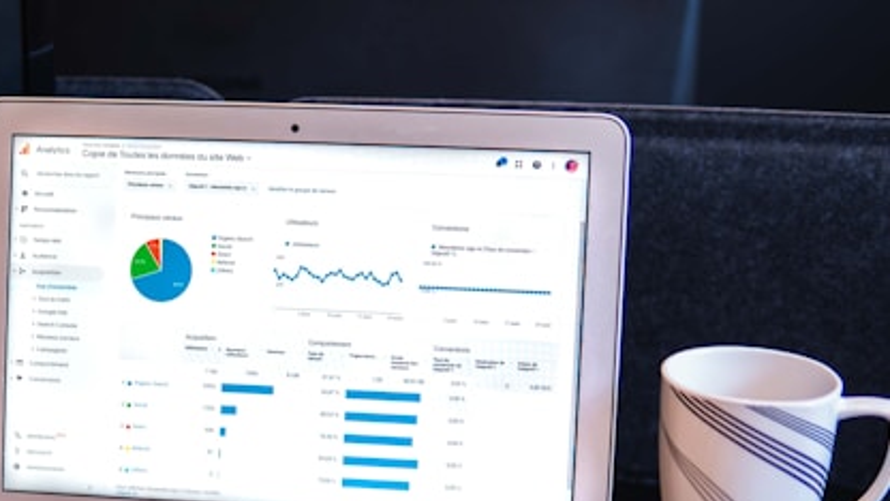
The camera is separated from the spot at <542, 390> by 1.00 m.
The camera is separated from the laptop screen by 1.02 m.
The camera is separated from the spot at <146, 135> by 1.02 m.
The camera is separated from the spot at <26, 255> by 1.03 m.
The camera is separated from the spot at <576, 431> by 1.00 m.
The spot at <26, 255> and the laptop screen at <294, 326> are 0.14 m apart.
